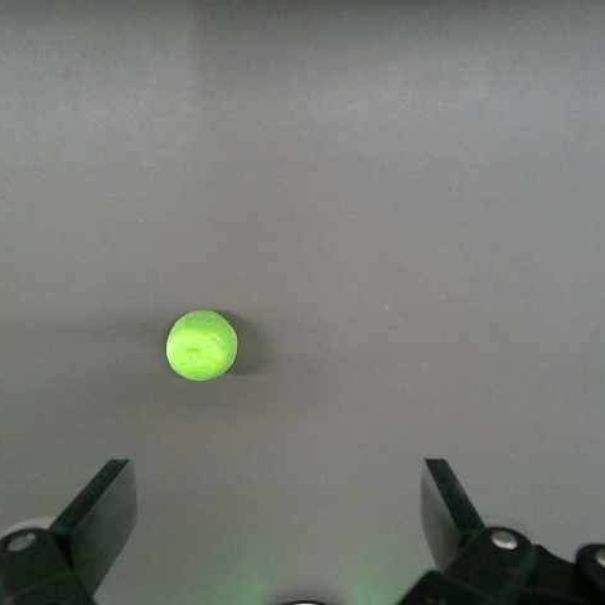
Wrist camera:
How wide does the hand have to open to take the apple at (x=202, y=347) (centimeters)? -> 7.6
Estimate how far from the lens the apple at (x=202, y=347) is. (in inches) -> 20.1
